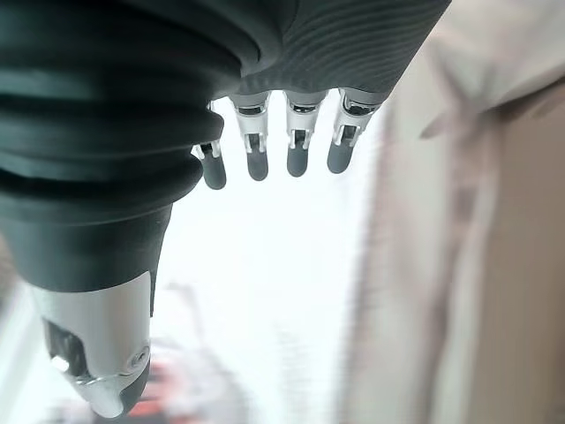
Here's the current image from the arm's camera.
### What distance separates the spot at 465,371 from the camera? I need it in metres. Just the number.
0.308

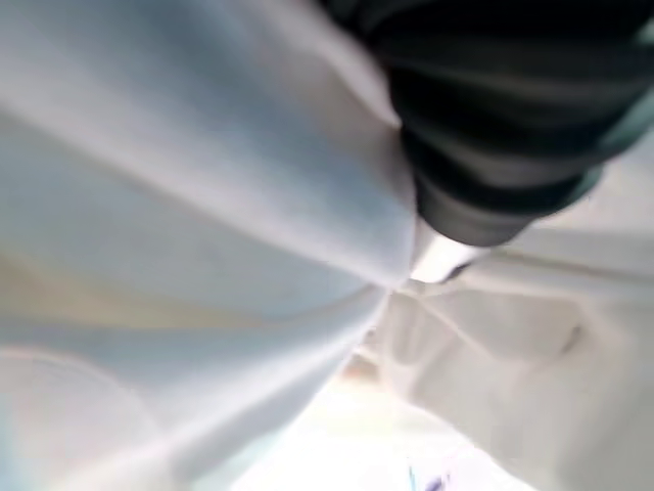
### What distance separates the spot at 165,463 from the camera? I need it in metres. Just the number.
0.073

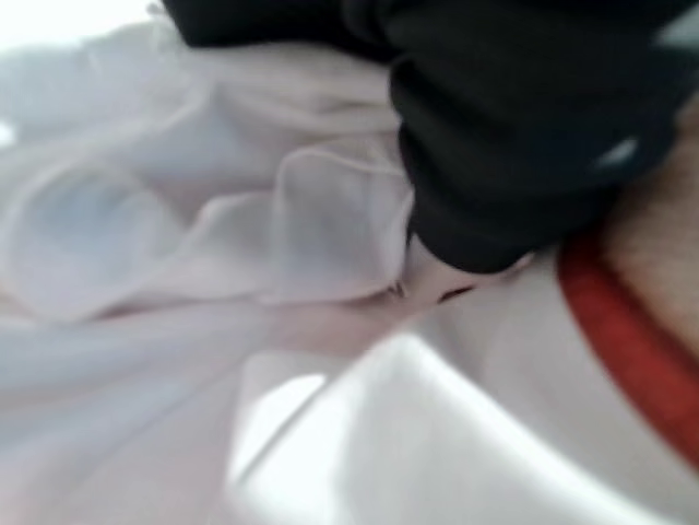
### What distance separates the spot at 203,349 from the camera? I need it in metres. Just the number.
0.113

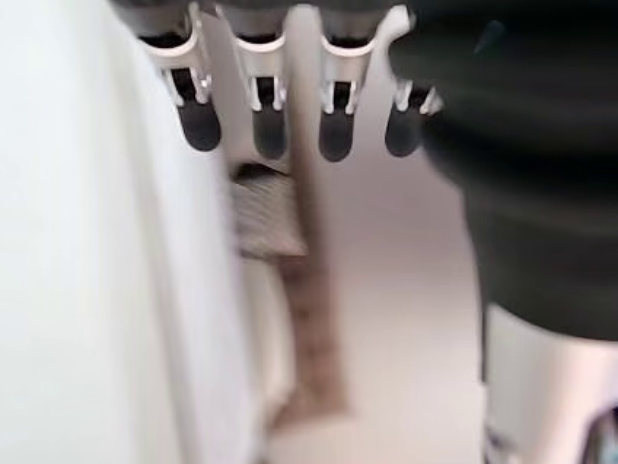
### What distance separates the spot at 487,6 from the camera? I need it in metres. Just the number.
0.057

